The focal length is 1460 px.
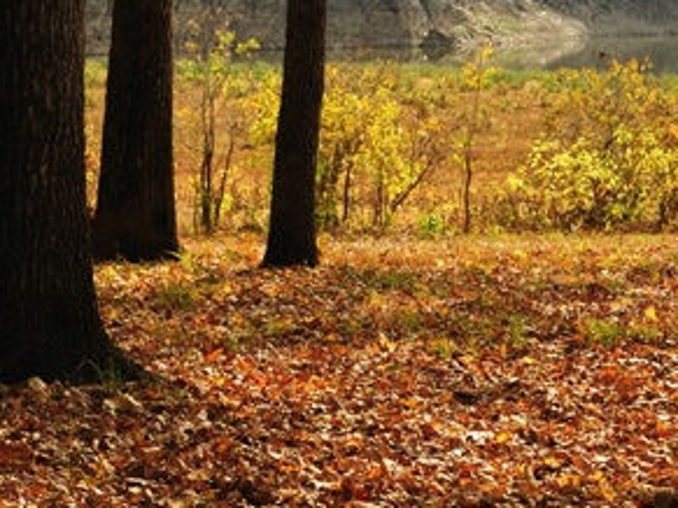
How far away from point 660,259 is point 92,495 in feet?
29.8

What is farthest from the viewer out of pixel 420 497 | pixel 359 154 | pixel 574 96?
pixel 574 96

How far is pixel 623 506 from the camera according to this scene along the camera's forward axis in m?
6.97

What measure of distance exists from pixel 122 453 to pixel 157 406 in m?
0.76

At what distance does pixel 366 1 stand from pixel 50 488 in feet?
246

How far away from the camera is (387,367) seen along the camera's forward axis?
30.9 ft

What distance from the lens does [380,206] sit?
2005cm

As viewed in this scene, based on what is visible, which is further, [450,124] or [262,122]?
[450,124]

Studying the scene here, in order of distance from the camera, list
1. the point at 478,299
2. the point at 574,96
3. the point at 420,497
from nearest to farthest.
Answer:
the point at 420,497 → the point at 478,299 → the point at 574,96

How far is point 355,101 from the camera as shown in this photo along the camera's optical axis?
19833 mm

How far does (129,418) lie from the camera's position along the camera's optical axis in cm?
755

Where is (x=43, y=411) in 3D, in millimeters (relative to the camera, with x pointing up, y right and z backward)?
(-803, -1505, -7376)

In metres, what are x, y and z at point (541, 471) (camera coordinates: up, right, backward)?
(-1.08, 1.00, -7.47)

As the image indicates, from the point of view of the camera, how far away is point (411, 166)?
20.5 meters

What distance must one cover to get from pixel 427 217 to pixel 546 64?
44.0 m

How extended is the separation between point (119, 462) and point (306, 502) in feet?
2.98

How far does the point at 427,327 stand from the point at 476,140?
18.7 meters

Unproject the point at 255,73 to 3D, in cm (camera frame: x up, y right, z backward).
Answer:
(491, -228, -3957)

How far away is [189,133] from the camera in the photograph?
27.4 metres

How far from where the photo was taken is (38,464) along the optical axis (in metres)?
6.71

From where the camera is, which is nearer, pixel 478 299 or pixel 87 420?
pixel 87 420

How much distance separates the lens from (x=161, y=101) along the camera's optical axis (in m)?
12.8
